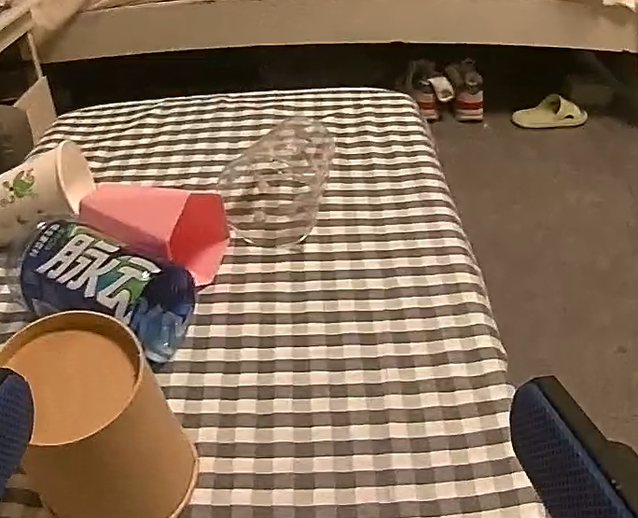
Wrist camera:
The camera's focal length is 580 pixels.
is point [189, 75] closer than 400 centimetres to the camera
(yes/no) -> Yes
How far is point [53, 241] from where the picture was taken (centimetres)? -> 31.4 centimetres
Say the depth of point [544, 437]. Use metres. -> 0.096 metres
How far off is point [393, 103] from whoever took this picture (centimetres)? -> 57.3 centimetres
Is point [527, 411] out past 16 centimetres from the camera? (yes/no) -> No
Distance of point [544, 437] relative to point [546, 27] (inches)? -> 59.5 inches
